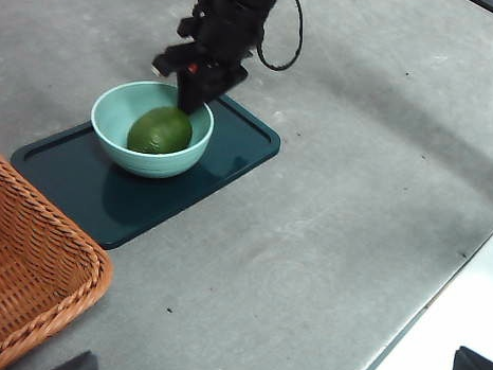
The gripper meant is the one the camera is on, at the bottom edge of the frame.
Counting only the direction the gripper points, the dark green avocado is ahead of the jaw tips by 15.5 inches.
To line up with the dark green avocado, the gripper must shift left.
